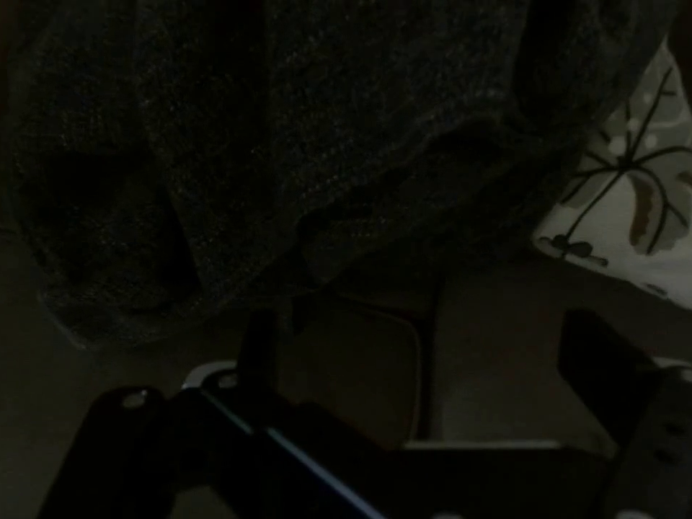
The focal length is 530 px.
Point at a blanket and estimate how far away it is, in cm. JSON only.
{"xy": [304, 123], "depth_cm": 24.3}
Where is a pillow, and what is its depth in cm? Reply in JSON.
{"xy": [647, 194], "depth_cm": 28.8}
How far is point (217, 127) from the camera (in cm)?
28.6
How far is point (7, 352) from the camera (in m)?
0.41
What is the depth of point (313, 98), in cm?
23.8
